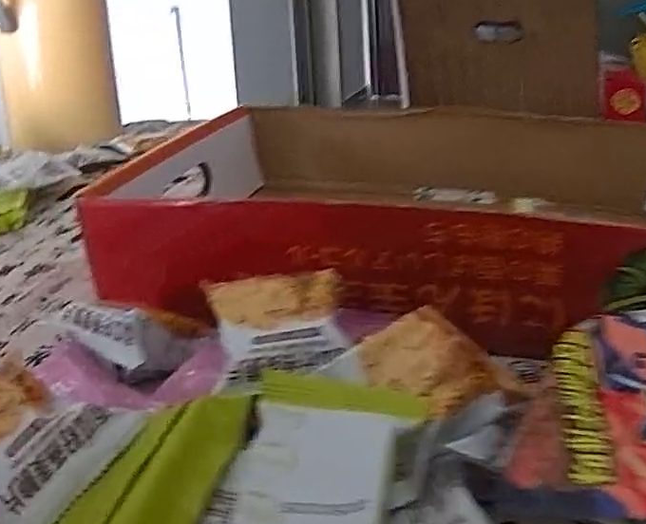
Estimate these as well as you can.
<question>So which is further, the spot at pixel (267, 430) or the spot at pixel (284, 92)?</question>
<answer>the spot at pixel (284, 92)</answer>
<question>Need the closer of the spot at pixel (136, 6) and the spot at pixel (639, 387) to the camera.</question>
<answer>the spot at pixel (639, 387)</answer>
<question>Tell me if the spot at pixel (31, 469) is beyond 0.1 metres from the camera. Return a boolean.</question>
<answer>true</answer>
